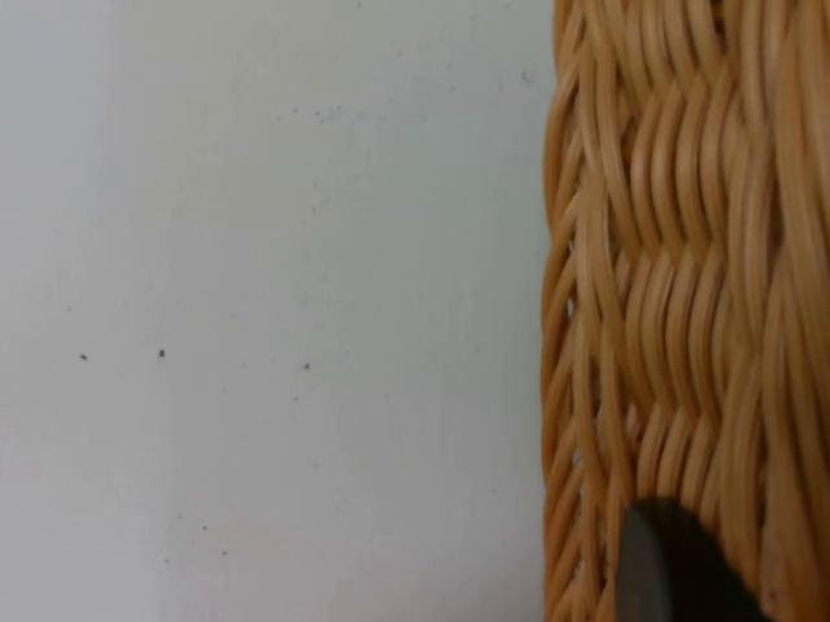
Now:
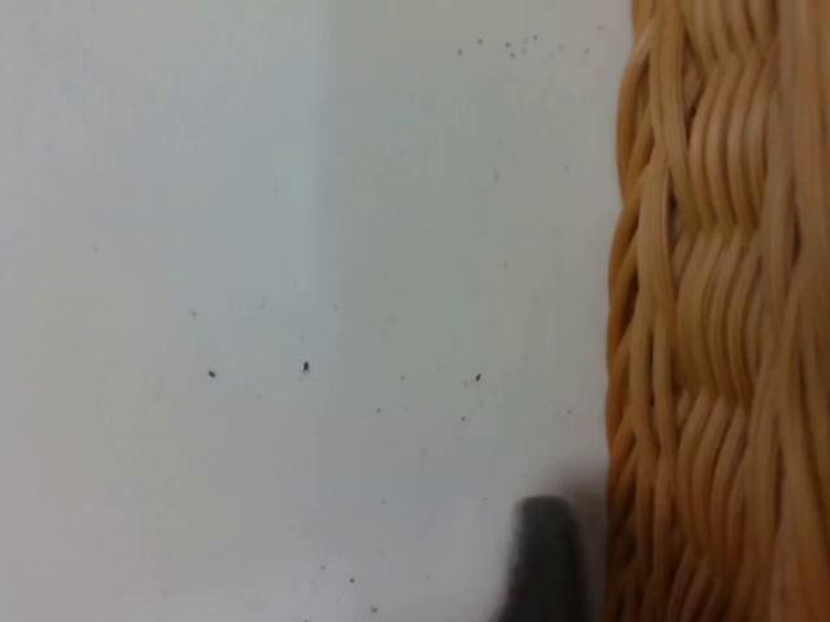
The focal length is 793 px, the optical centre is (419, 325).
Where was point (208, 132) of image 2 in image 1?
[80, 174]
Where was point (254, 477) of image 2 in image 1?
[117, 441]
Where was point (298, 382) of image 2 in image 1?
[154, 367]
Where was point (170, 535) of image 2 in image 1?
[47, 485]
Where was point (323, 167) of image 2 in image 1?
[174, 202]
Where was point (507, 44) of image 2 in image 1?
[324, 112]
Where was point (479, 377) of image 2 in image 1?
[306, 367]
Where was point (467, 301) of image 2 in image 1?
[295, 306]
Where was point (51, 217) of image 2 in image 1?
out of view
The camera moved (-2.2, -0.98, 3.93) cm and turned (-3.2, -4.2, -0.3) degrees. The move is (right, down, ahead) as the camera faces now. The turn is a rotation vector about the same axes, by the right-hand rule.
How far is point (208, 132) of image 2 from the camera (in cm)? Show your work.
Same point in image 1: (80, 174)
Lens distortion: small
Without the rotation = (80, 174) rotated by (3.2, 4.2, 0.3) degrees = (144, 131)
Disparity in x = 144 − 208 = -64 px
Pixels from centre = 144 − 419 = -275 px
Depth = (focal length × move right − pixels from centre × move ahead) / disparity = (793 × (-2.2) − (-275) × 3.93) / (-64) = (-1744.6 − (-1080.75)) / (-64) = -663.85 / (-64) = 10.4 cm
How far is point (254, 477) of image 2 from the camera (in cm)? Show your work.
Same point in image 1: (117, 441)
Lens distortion: small
Without the rotation = (117, 441) rotated by (3.2, 4.2, 0.3) degrees = (183, 392)
Disparity in y = 392 − 477 = -85 px
Pixels from centre = 392 − 325 = 67 px
Depth = (focal length × move down − pixels from centre × move ahead) / disparity = (793 × (-0.98) − 67 × 3.93) / (-85) = (-777.14 − 263.31) / (-85) = -1040.45 / (-85) = 12.2 cm
